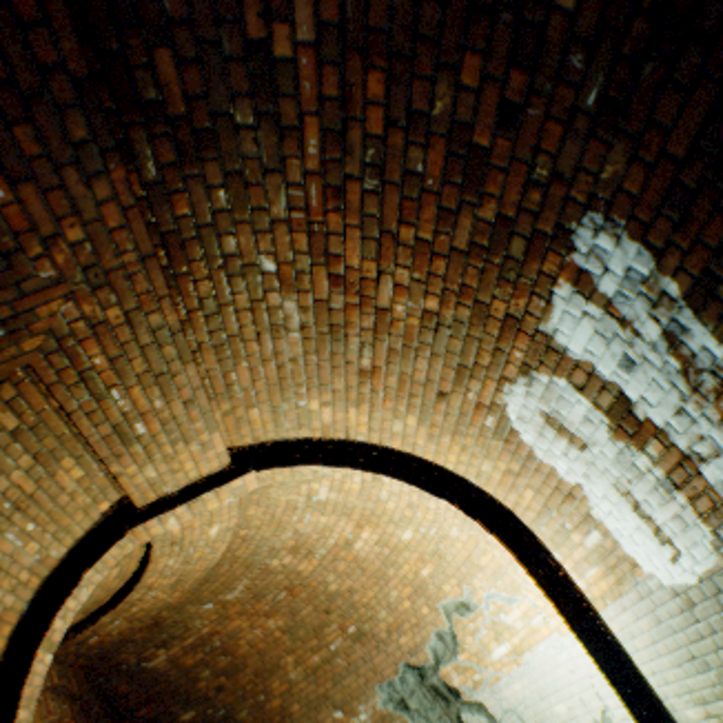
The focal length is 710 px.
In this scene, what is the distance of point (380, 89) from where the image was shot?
10.3 ft

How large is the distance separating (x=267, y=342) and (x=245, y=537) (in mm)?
3250

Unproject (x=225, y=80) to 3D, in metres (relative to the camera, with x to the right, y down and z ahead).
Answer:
(-0.55, -1.11, 3.15)

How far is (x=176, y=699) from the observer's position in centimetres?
838

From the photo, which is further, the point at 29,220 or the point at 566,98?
the point at 29,220

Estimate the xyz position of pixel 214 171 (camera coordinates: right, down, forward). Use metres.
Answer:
(-0.68, -0.85, 3.52)

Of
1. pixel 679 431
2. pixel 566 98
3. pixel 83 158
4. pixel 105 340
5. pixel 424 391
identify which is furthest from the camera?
pixel 424 391

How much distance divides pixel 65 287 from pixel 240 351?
1.36m

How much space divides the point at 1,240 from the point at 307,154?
1.37 metres

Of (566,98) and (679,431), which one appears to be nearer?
(566,98)

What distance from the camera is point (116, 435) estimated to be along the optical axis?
464cm

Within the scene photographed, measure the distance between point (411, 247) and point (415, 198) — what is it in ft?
1.08

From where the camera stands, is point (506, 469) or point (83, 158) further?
point (506, 469)

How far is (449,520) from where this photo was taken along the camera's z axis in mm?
6329

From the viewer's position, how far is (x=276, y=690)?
334 inches

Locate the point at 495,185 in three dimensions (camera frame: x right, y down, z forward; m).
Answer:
(0.60, -0.76, 3.32)

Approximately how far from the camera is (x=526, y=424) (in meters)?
4.53

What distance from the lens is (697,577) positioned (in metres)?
3.76

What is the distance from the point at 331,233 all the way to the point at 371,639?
5762 millimetres

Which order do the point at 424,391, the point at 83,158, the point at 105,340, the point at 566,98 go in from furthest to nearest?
the point at 424,391 → the point at 105,340 → the point at 83,158 → the point at 566,98

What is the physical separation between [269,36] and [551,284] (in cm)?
164

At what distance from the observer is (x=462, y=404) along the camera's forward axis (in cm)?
483
